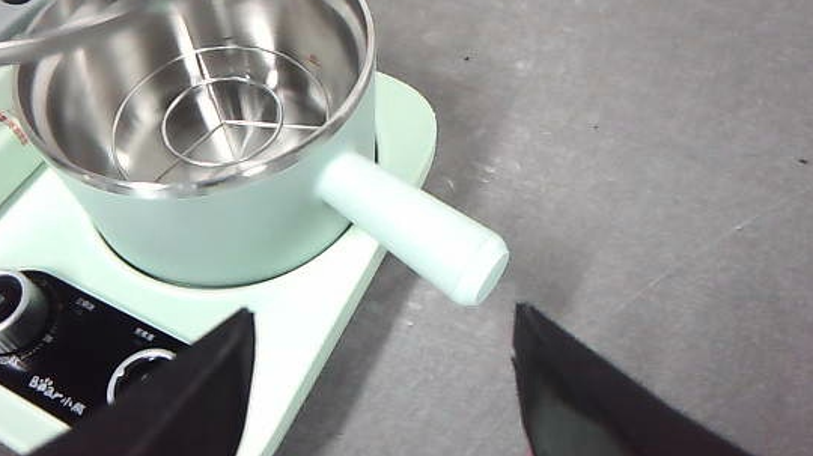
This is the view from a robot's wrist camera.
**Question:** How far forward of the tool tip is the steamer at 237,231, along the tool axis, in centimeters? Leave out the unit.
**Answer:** 15.3

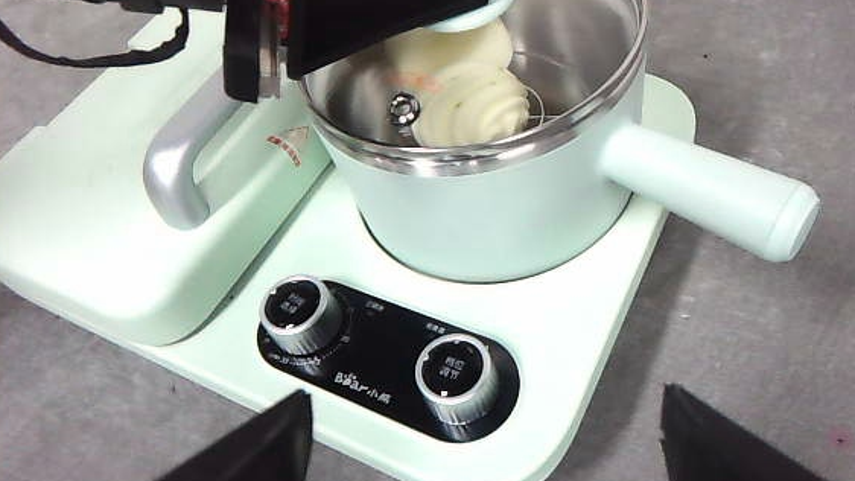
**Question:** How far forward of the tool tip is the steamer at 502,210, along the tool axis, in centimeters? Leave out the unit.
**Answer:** 16.9

